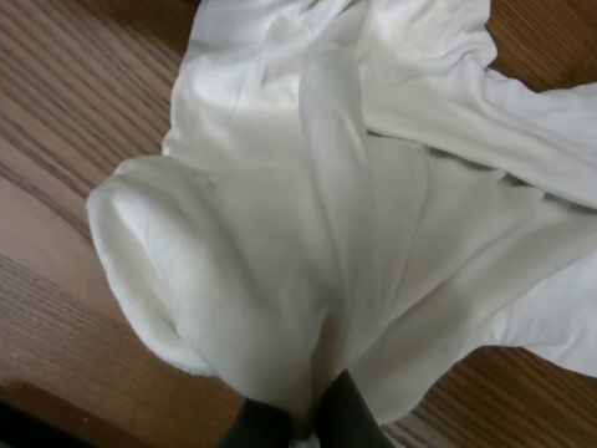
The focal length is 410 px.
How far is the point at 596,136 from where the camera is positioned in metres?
0.24

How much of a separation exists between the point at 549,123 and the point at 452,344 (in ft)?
0.49

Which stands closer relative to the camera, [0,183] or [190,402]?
[0,183]

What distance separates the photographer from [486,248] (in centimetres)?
25.2

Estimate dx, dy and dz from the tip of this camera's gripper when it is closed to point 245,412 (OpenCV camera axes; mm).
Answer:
(-10, -4, -30)

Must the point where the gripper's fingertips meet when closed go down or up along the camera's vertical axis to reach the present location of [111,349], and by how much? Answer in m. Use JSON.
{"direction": "down", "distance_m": 0.044}

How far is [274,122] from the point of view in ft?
0.75

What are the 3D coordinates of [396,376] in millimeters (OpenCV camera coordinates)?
(60, 94, 246)

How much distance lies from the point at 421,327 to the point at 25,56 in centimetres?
27.1

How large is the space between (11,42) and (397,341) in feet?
0.89

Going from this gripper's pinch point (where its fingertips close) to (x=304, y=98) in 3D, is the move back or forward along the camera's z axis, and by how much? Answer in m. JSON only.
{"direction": "forward", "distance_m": 0.128}

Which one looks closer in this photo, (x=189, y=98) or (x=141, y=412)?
(x=189, y=98)

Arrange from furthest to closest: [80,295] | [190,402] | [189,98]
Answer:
[190,402]
[80,295]
[189,98]

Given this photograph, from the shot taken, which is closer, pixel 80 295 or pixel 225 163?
pixel 225 163

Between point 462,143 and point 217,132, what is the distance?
5.70 inches

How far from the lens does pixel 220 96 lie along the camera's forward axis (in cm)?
22.3

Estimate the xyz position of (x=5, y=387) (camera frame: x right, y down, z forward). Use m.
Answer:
(-0.181, 0.101, 0.251)

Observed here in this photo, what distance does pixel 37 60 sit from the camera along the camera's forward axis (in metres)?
0.22

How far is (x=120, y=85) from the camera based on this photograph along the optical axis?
8.83 inches

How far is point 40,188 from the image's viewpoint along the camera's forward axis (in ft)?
0.76

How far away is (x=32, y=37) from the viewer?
0.708 ft

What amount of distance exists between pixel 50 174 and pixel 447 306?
0.25m

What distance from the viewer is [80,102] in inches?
8.82

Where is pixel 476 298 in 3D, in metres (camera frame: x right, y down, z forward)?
(0.112, 0.047, 0.250)

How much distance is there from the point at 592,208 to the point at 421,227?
11.7cm

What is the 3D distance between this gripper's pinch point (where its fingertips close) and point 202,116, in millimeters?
169

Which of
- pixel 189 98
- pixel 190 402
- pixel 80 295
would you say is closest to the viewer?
pixel 189 98
